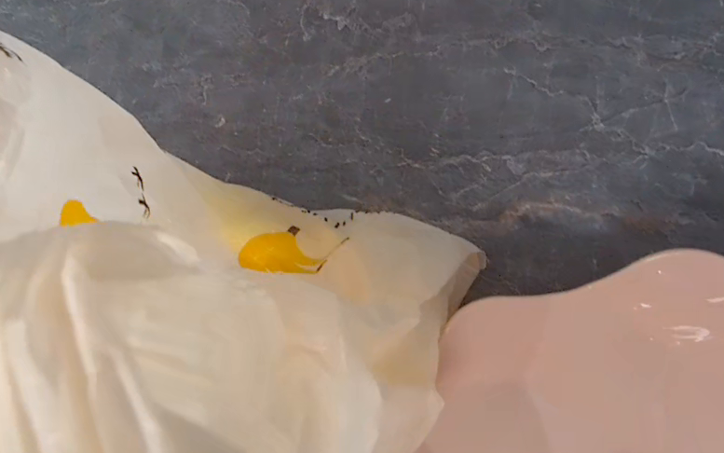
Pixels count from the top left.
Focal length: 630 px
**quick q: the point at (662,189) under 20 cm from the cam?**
no

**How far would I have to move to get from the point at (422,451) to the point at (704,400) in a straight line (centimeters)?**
approx 13 cm

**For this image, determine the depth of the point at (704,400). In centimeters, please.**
It's about 35 cm away.

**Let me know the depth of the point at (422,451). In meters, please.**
Maybe 0.38 m.

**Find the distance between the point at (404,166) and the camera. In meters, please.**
0.41 m, roughly.

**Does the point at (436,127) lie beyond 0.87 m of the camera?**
no

